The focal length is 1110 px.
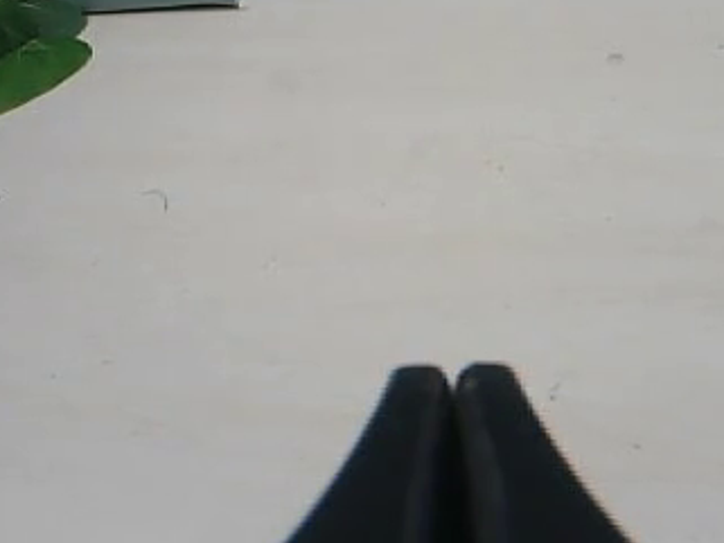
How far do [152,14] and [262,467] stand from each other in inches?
12.54

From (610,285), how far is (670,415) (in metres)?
0.06

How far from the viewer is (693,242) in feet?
1.29

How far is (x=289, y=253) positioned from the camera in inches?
16.53

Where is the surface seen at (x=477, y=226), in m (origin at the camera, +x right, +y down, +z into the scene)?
(0.043, -0.017, 0.418)

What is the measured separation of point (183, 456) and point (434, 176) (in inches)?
6.09

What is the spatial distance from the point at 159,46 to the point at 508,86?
0.604 ft

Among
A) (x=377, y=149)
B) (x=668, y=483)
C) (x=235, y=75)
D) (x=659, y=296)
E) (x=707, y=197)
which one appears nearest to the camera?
(x=668, y=483)

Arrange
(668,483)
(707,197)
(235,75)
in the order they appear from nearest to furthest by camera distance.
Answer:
(668,483) → (707,197) → (235,75)

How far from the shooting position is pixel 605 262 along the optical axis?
392 mm

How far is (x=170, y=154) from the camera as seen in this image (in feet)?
1.58

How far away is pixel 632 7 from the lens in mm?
527

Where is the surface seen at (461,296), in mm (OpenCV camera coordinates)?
(35, 9, 389)

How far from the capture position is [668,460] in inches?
12.85

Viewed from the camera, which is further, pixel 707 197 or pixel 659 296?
pixel 707 197

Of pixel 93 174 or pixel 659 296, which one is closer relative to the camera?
pixel 659 296

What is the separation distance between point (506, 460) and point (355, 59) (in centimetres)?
44.4

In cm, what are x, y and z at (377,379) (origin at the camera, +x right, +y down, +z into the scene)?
(0.5, 3.5, 36.6)

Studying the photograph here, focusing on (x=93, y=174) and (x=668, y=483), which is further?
(x=93, y=174)

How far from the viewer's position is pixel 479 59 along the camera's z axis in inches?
20.02

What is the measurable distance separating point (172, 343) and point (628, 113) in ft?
0.69

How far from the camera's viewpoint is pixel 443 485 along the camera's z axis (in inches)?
3.69

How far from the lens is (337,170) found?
457 mm
